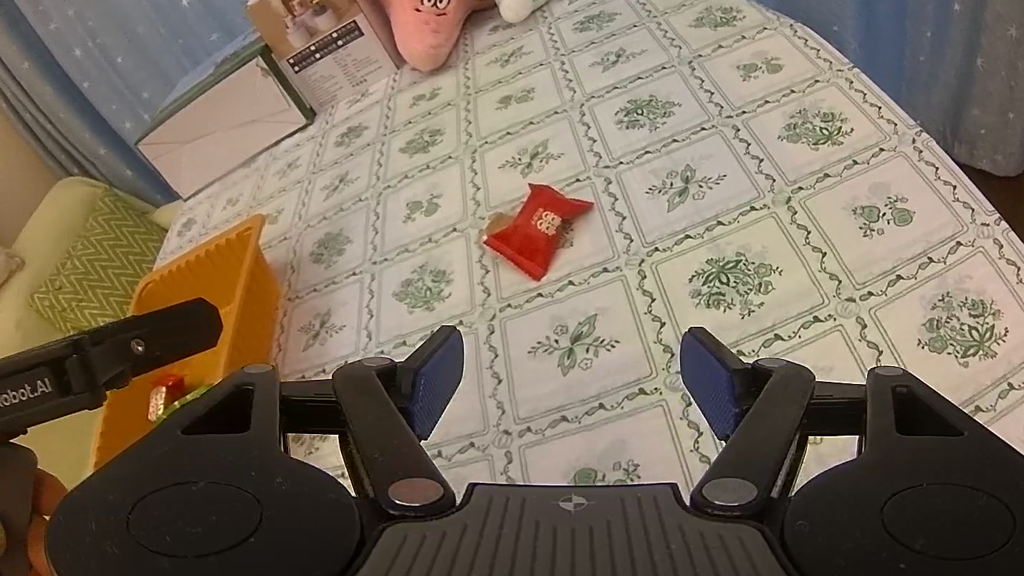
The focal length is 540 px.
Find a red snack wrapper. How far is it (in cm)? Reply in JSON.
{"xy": [539, 228], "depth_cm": 35.6}
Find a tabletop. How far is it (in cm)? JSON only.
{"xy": [752, 158], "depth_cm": 35.5}
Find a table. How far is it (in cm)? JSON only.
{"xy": [824, 158], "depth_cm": 33.1}
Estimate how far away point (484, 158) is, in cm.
45.8
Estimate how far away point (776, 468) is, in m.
0.062
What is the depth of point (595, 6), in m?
0.573
